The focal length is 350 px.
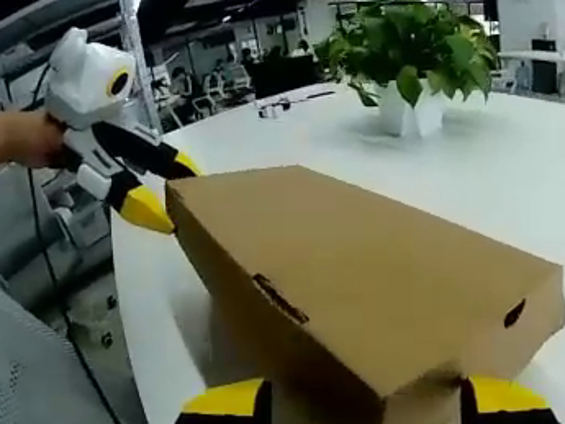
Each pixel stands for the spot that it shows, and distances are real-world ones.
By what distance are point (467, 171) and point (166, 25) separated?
6.782m

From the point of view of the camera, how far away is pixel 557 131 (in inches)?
22.17

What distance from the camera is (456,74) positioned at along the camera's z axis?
56.6 cm

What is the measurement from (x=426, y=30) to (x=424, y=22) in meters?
0.017

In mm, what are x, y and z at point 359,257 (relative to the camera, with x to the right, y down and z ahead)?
(34, 21, 152)

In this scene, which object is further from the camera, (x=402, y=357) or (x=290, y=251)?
(x=290, y=251)

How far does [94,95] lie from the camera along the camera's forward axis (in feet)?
0.835

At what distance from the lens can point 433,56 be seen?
56.1 centimetres

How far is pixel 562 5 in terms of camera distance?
10.452 feet

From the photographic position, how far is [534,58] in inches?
96.86

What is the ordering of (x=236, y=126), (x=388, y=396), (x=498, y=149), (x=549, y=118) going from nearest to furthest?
(x=388, y=396) < (x=498, y=149) < (x=549, y=118) < (x=236, y=126)

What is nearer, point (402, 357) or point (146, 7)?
point (402, 357)

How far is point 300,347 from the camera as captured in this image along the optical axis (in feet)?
0.376

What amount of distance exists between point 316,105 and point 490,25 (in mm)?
5120

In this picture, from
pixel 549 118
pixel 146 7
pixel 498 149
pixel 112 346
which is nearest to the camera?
pixel 498 149

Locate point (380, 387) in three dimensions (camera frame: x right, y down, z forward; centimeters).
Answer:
(2.6, 5.1, 8.7)

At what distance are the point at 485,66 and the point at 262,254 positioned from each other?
0.633 metres

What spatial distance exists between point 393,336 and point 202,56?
268.50 inches

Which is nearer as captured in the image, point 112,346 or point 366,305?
point 366,305

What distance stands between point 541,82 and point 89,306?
5.299m

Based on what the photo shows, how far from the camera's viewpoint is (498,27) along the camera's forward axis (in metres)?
4.125

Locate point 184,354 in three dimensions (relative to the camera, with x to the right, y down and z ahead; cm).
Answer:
(-10.1, 13.3, 30.6)

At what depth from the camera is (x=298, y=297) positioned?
0.129 meters
